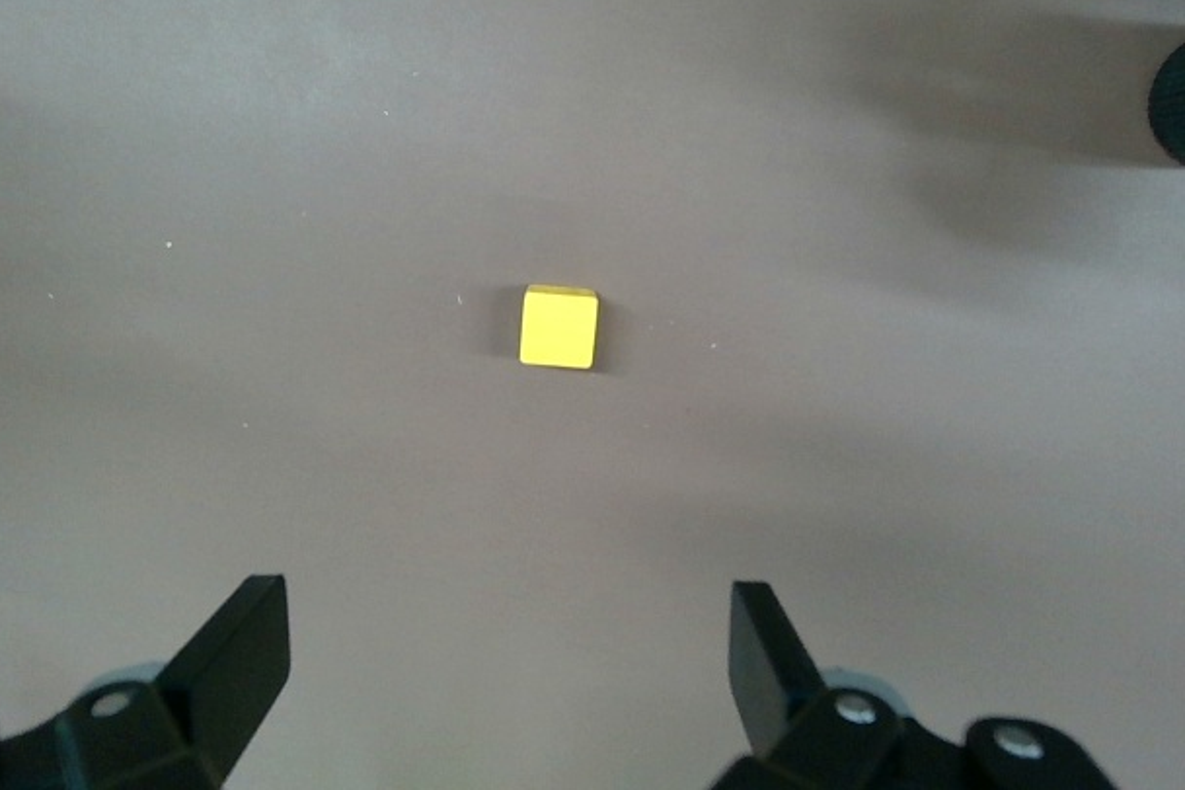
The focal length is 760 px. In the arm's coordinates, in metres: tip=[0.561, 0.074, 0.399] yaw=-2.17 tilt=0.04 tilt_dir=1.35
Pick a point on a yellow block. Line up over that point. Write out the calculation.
Yellow block: at (558, 316)
Going straight down, the gripper lands at: (563, 344)
Gap right in the picture ≈ -0.004 m
Gap up in the picture ≈ 0.019 m
Picture right, in the arm's axes = (cos(yaw), sin(yaw)) = (cos(-2.17), sin(-2.17)) = (-0.564, -0.826)
Picture up, in the arm's axes = (-sin(yaw), cos(yaw)) = (0.826, -0.564)
Move = gap right * picture right + gap up * picture up = -0.004 * (-0.564, -0.826) + 0.019 * (0.826, -0.564) = (0.018, -0.007) m
Target = tip + move = (0.561, 0.074) + (0.018, -0.007) = (0.579, 0.067) m
Length of the move = sqrt(0.018^2 + (-0.007)^2) = 0.019 m
Lined up already (within 0.02 m)? 0.019 < 0.02, so yes
